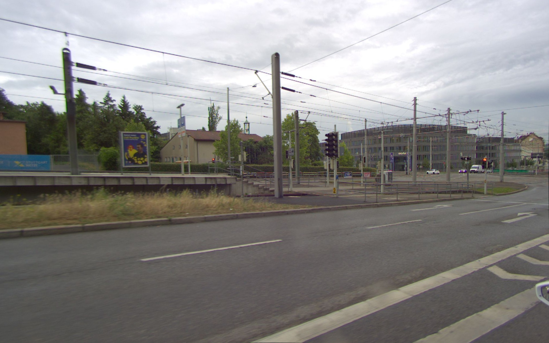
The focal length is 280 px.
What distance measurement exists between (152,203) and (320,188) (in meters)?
13.4

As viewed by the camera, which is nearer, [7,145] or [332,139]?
[332,139]

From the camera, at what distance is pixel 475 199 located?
1749 cm

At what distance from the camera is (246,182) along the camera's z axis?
17.8m

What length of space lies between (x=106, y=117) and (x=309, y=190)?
120 ft

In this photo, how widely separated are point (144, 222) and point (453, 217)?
1040 centimetres

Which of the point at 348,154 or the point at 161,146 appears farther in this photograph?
the point at 161,146

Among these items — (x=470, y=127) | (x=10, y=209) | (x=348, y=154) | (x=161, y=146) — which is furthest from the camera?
(x=161, y=146)

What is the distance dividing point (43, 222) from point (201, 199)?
453 centimetres

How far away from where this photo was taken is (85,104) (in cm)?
5200

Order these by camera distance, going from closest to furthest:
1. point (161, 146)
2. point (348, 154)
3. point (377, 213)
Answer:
point (377, 213) → point (348, 154) → point (161, 146)

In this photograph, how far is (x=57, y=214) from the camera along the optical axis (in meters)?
7.44

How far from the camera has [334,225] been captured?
818cm

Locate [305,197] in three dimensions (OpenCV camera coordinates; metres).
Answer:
(1.41, 1.13, 13.75)

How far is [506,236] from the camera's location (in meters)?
7.03

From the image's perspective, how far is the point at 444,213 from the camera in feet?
36.4

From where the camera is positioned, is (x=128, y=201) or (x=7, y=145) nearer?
(x=128, y=201)

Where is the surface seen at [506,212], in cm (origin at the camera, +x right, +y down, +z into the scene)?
(933, 153, 1142)

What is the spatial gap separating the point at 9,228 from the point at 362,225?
866cm

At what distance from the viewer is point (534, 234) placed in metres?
7.35

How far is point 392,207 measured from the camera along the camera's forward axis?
12581 mm

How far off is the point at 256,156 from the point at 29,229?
186 feet

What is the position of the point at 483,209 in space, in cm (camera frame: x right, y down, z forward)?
(925, 152, 1257)
